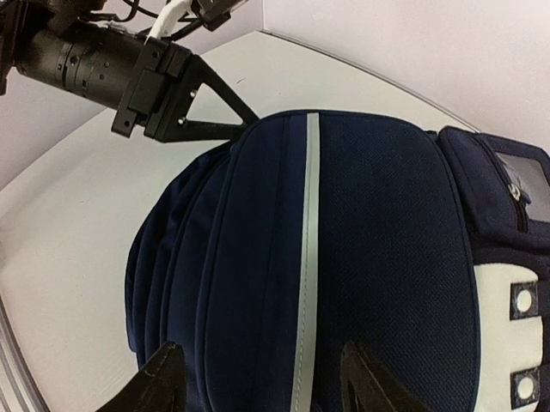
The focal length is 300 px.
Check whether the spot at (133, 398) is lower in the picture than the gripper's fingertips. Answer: yes
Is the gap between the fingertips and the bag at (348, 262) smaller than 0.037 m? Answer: no
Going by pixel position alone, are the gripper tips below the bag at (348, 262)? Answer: yes
